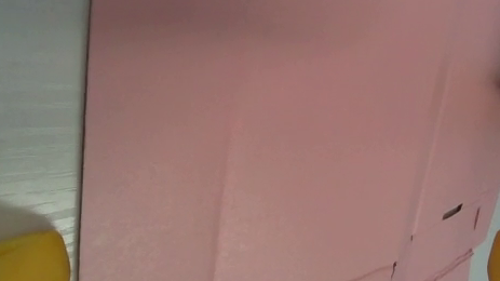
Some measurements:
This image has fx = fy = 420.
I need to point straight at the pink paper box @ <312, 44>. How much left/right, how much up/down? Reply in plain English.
Needs 0.3 inches to the right and 1.0 inches up to point at the pink paper box @ <312, 44>.
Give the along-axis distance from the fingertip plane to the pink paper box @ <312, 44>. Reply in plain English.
The pink paper box @ <312, 44> is 2.3 inches ahead.
